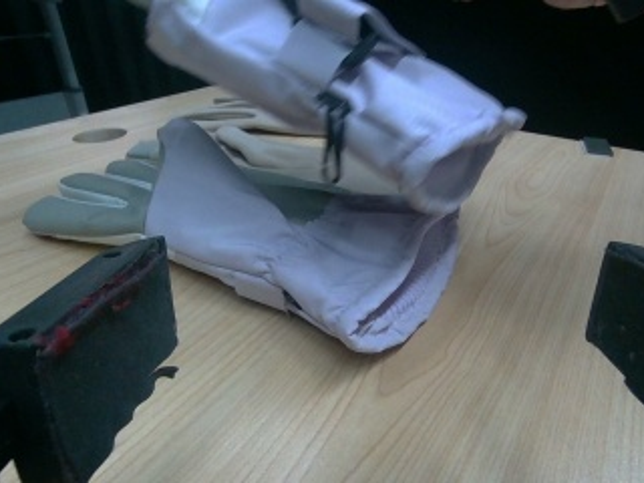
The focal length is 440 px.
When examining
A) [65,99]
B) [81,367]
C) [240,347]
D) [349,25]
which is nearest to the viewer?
[81,367]

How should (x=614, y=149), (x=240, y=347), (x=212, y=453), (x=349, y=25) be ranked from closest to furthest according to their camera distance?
(x=212, y=453) < (x=349, y=25) < (x=240, y=347) < (x=614, y=149)

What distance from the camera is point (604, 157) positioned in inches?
14.62

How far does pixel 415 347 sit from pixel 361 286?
0.035m

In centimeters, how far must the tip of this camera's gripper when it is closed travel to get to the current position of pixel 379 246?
9.8

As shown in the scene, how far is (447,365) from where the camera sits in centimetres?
17.6

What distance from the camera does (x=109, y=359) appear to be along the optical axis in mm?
72

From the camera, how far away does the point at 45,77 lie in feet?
5.082

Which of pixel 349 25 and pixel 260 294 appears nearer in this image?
pixel 349 25

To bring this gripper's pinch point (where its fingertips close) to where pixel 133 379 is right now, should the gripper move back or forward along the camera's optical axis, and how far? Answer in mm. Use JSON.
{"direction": "back", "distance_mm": 35}

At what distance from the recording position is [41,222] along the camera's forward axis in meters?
0.260

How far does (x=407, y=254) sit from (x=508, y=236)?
99 millimetres

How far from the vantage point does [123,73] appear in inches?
67.47

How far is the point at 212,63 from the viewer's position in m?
0.180

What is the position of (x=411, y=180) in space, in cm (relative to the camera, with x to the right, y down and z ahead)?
(3.5, -2.4, 16.9)

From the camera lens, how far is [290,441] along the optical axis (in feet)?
0.486

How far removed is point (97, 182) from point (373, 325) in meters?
0.204

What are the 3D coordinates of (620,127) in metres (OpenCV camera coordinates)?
(0.313, -0.119, 0.441)

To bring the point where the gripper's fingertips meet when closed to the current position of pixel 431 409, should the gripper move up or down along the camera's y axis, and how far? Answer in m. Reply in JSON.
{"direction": "down", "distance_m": 0.054}

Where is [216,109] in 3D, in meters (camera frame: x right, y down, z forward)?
(-0.110, -0.138, 0.461)

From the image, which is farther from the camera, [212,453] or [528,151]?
[528,151]

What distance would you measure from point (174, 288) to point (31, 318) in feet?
0.540

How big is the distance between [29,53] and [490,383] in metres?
1.806

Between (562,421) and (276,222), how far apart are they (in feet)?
0.473

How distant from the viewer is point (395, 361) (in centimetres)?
17.9

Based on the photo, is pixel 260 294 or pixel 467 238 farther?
pixel 467 238

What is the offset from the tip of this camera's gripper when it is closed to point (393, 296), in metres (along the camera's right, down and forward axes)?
(0.018, 0.017, 0.081)
